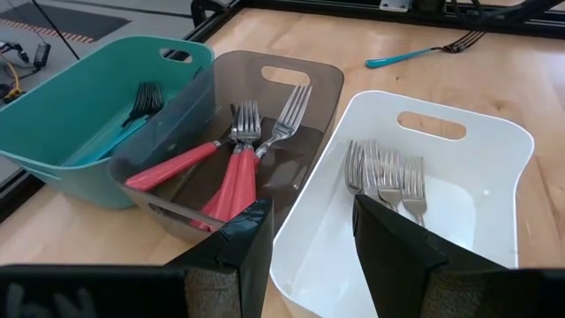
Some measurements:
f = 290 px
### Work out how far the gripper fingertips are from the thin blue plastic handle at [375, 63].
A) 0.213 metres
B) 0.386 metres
B) 0.386 metres

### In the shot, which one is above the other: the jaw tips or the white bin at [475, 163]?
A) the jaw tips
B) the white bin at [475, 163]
B) the white bin at [475, 163]

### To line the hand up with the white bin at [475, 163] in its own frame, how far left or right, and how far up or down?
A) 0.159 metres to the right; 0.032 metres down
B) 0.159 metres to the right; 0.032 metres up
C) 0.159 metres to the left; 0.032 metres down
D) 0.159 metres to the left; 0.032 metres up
A) 0.159 metres to the right; 0.032 metres down

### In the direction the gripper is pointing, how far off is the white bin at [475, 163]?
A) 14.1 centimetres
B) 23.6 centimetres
A) 14.1 centimetres

